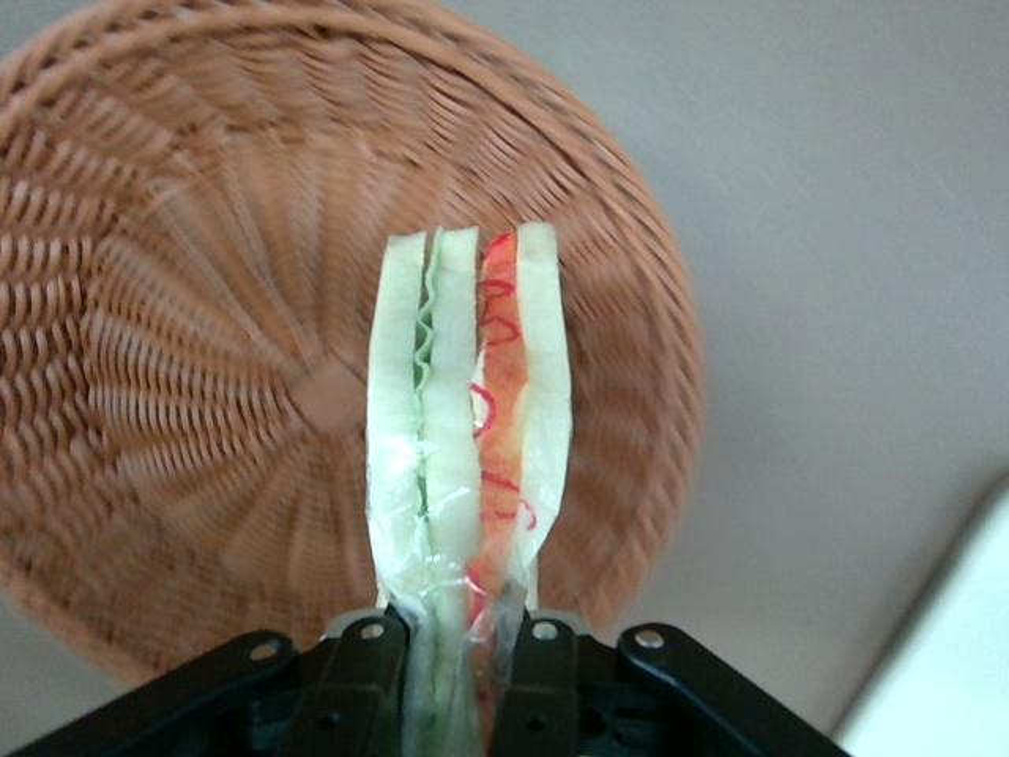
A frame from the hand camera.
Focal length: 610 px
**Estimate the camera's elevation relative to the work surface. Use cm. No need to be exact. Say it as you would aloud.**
twenty-seven centimetres

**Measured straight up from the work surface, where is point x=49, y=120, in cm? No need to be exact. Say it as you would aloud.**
four centimetres

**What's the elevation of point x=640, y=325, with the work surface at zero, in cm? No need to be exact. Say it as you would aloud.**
five centimetres

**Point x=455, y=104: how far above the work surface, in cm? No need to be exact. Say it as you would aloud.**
three centimetres

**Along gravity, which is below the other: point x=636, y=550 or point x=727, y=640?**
point x=727, y=640

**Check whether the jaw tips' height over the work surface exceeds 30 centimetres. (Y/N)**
N

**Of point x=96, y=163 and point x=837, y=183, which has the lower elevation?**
point x=837, y=183

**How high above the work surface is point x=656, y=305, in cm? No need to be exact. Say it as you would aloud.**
five centimetres

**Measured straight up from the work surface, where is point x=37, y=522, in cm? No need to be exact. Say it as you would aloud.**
four centimetres

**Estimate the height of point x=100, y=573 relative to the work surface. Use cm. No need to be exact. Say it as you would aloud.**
four centimetres

